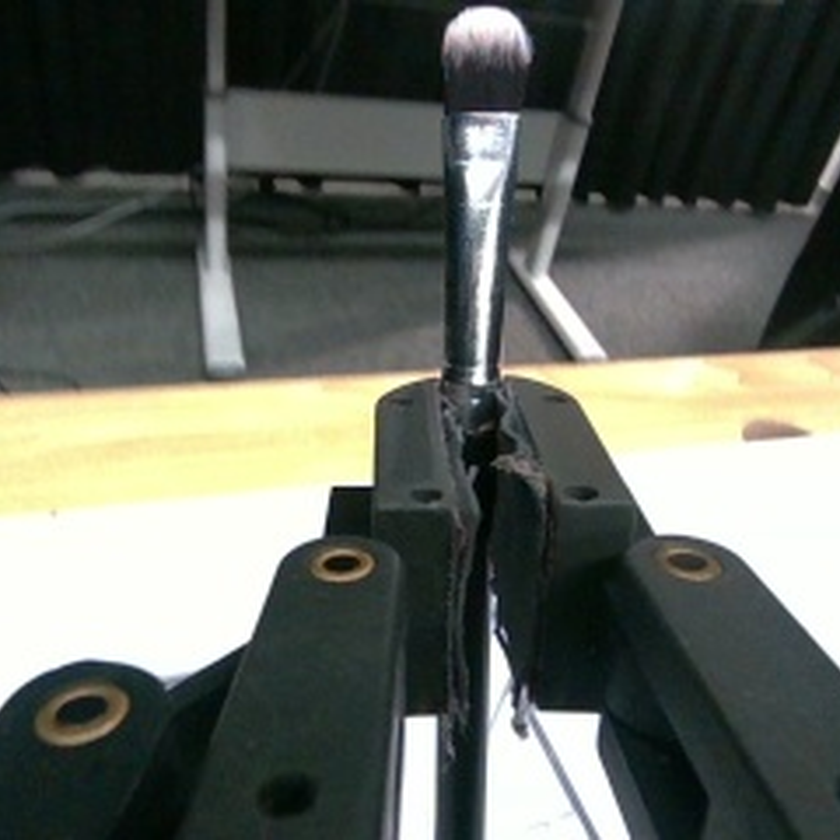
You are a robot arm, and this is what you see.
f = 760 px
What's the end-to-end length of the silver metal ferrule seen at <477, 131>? 3.9 cm.
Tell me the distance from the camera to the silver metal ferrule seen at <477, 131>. 9.3 cm.
